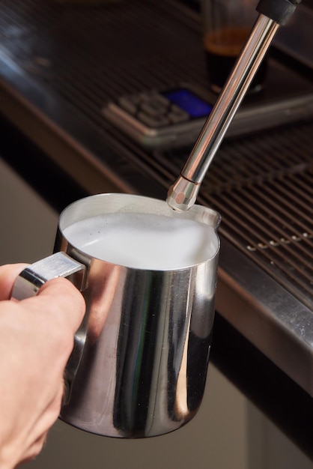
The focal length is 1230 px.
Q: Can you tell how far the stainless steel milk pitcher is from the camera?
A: 61.0 cm
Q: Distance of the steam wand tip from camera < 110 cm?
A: yes
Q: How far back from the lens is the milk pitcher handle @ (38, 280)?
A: 58.6 cm
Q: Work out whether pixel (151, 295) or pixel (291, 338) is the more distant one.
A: pixel (291, 338)
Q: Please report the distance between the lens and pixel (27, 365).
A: 54.8 cm
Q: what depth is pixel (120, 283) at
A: 60.4 cm
